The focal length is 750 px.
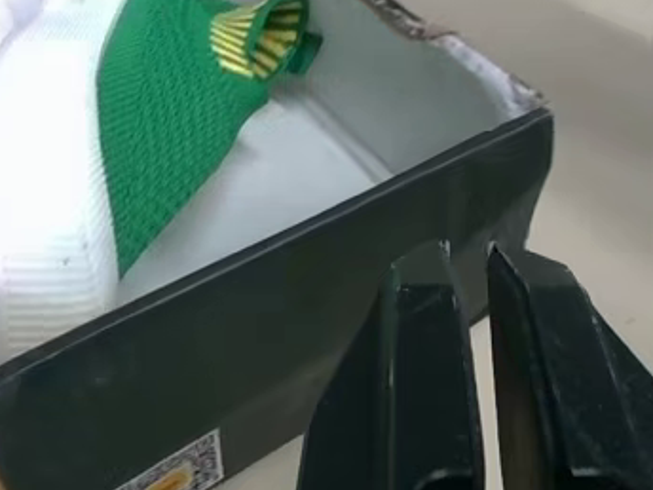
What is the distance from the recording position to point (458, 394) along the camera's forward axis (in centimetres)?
6.6

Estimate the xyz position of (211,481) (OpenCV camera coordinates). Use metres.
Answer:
(-0.026, 0.054, 0.178)

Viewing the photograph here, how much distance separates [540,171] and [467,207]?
2.3cm

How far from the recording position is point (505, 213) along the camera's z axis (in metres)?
0.171

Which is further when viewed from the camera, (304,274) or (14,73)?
(14,73)

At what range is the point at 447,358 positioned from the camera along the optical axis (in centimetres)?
7.0

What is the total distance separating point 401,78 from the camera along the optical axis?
0.687 ft

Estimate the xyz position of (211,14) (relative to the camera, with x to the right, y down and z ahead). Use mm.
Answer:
(-35, -71, 235)

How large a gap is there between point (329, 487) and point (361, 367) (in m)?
0.013

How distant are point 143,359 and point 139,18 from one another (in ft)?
0.398

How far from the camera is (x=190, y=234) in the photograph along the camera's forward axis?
0.228m

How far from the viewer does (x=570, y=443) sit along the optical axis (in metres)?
0.062

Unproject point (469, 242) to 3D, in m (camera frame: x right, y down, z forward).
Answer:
(0.033, -0.001, 0.168)

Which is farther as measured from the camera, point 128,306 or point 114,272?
point 114,272

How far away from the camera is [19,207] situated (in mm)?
171

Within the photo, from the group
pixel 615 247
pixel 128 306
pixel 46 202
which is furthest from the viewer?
pixel 615 247

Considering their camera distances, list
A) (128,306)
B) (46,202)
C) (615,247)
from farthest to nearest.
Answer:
(615,247), (46,202), (128,306)

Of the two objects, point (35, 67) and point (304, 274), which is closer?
point (304, 274)

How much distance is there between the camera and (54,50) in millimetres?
196

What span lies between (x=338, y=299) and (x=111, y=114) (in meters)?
0.089

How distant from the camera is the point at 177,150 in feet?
0.695

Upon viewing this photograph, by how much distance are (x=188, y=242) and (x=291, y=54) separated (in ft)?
0.220
